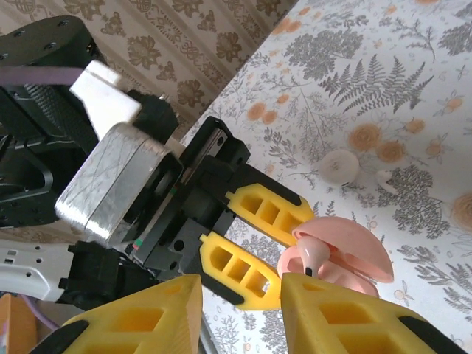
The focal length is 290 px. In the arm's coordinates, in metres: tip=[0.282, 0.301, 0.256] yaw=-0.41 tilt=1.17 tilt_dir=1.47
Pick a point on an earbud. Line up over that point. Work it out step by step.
Earbud: pixel (315, 252)
Spot straight below the gripper: (403, 345)
Gap right in the picture ~ 0.011 m (measured in the arm's xy plane; from this camera angle, the point appears left of the landing spot)
Gap up in the picture ~ 0.021 m
Picture right, in the arm's axes = (cos(yaw), sin(yaw)) = (cos(-0.41), sin(-0.41)) = (0.917, -0.399)
Picture up, in the arm's axes = (-sin(yaw), cos(yaw)) = (0.399, 0.917)
Move = gap right * picture right + gap up * picture up = 0.011 * (0.917, -0.399) + 0.021 * (0.399, 0.917) = (0.018, 0.015) m
Target = tip + move = (0.282, 0.301) + (0.018, 0.015) = (0.300, 0.316) m
Length of the move = sqrt(0.018**2 + 0.015**2) = 0.023 m
Lined up before moving (within 0.02 m)? 0.023 >= 0.02, so no
